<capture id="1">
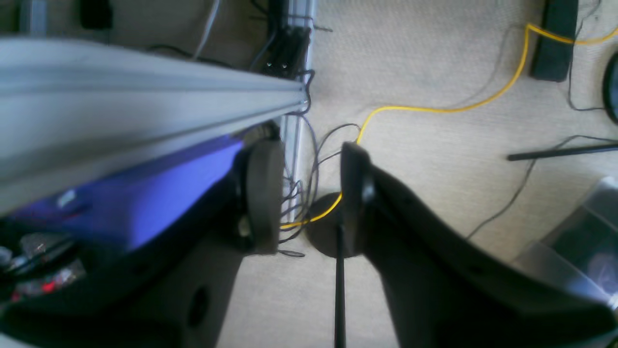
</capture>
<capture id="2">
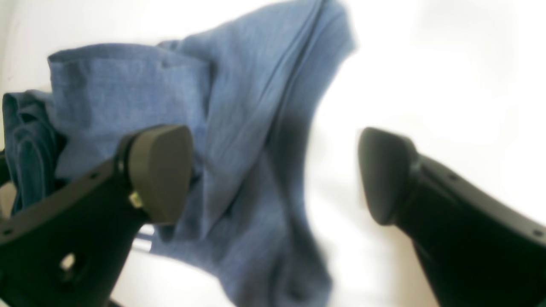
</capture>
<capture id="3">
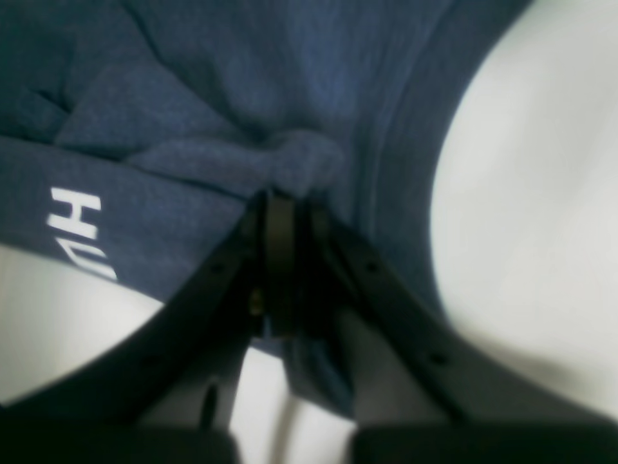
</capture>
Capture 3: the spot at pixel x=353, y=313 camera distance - 79mm
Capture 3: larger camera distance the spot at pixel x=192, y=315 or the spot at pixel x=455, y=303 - the spot at pixel x=455, y=303
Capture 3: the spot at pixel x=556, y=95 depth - 128mm
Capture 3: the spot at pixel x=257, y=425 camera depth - 174mm
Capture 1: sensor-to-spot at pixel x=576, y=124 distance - 382mm
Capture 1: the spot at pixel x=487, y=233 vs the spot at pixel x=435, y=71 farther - the spot at pixel x=487, y=233
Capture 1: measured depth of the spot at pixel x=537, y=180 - 412mm
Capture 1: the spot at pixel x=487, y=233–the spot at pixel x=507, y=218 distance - 38mm
